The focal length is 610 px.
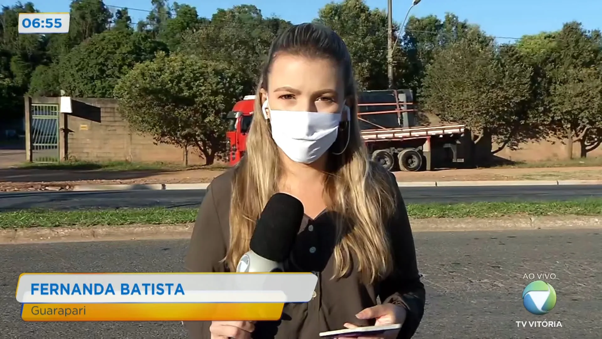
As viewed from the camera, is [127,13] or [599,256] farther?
[127,13]

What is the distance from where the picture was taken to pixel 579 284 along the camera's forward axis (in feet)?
18.9

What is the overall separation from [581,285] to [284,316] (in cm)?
496

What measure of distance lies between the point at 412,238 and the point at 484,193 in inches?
485

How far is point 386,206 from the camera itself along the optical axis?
71.9 inches

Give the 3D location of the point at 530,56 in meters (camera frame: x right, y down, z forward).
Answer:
(10.19, -5.03, 27.11)

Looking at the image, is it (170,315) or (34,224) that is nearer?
(170,315)

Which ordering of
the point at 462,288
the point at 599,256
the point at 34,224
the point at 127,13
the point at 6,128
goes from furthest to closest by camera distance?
the point at 6,128, the point at 127,13, the point at 34,224, the point at 599,256, the point at 462,288

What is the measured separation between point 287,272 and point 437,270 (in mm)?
4997

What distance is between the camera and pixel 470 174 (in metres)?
20.9

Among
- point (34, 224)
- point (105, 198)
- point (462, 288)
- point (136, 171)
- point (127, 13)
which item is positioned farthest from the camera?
point (127, 13)

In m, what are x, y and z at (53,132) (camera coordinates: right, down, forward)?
(-10.32, -1.52, 25.38)

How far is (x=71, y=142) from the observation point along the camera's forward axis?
2555cm

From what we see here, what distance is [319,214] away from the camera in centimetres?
176

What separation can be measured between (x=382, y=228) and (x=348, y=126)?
0.32 meters

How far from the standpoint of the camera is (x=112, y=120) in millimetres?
25656

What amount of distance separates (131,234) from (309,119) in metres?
6.70

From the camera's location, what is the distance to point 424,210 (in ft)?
29.7

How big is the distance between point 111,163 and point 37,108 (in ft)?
12.3

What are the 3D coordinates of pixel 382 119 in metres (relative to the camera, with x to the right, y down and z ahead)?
(3.14, -1.94, 23.52)

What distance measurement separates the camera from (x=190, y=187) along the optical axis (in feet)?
55.7

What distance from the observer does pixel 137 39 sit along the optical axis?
40.4 metres

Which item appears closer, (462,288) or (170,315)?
(170,315)
